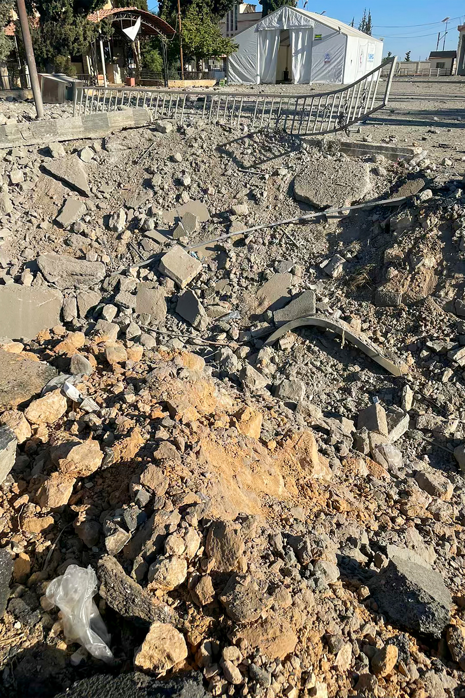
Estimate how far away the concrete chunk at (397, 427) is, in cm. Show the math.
Opposite edges: (391, 407), (394, 442)
Actual span ≈ 36.9 cm
Span in pixels = sqrt((394 - 391)^2 + (442 - 407)^2) = 35 px
Focal length ≈ 460 px
Distance = focal length * actual span / span in pixels = 460 * 36.9 / 35 = 485.0 cm
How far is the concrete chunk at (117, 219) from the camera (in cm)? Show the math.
Opposite edges: (119, 208), (119, 233)
Actual span ≈ 38.3 cm
Span in pixels = 233 - 208 = 25 px
Distance = focal length * actual span / span in pixels = 460 * 38.3 / 25 = 704.7 cm
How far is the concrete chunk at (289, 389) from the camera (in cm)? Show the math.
Opposite edges: (274, 391), (305, 391)
Actual span ≈ 34.6 cm
Span in pixels = 305 - 274 = 31 px
Distance = focal length * actual span / span in pixels = 460 * 34.6 / 31 = 513.4 cm
